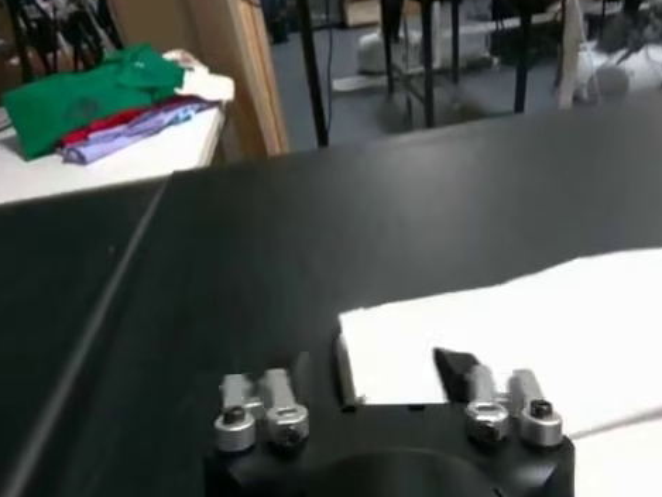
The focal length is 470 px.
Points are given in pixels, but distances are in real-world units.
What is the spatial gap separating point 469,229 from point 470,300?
114mm

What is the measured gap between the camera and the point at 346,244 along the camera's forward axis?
429mm

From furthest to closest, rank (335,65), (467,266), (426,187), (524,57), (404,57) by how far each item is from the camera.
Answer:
(335,65) → (404,57) → (524,57) → (426,187) → (467,266)

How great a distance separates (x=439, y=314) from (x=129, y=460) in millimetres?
215

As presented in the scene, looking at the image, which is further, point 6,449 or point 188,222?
point 188,222

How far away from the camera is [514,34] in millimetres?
3612

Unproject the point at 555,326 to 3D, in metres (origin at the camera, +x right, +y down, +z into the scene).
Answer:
(0.145, 0.050, 0.290)

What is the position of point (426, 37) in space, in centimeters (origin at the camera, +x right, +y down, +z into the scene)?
(45.9, -100.2, 218.3)

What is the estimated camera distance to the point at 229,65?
1049 mm

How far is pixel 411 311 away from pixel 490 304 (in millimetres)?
55

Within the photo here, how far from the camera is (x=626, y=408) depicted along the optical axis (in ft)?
0.83

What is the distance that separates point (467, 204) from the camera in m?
0.46

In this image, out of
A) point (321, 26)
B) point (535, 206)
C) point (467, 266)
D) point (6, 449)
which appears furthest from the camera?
point (321, 26)

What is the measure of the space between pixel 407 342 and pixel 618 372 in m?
0.13

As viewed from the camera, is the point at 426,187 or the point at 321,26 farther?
the point at 321,26

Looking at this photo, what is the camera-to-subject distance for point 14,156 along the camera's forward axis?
79.3cm

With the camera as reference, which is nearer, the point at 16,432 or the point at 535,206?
the point at 16,432

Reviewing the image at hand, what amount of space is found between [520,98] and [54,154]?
226.9cm

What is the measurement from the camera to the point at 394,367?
0.29 meters

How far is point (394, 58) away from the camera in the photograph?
3680 millimetres

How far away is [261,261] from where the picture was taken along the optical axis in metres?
0.43

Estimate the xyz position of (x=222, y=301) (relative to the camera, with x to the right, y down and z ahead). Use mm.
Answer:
(-90, 44, 391)

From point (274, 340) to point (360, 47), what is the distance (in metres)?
3.96
